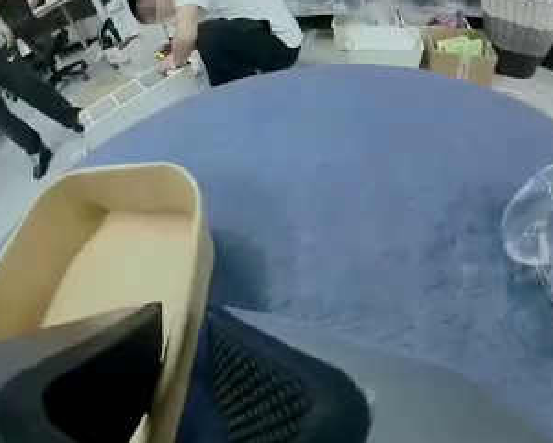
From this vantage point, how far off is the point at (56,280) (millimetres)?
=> 130 millimeters
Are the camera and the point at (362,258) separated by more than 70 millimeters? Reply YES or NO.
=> YES
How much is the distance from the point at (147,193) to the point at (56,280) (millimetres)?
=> 78 millimeters
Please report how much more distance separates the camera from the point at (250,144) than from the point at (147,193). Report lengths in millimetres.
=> 60 millimeters
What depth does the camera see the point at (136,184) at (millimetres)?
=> 136 millimeters
